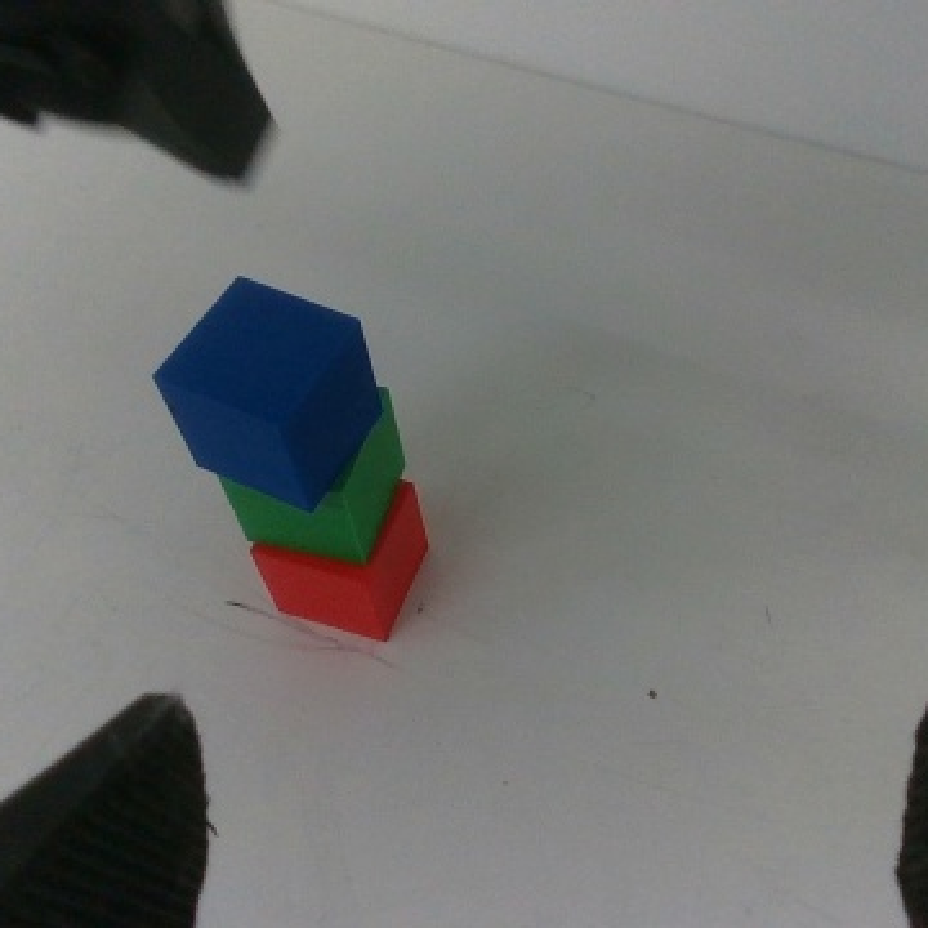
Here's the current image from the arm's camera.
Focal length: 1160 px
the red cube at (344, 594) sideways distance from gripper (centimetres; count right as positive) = -7
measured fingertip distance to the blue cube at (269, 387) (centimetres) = 27
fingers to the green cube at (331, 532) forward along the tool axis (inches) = 11
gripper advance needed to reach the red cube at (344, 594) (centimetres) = 31
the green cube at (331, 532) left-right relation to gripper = left
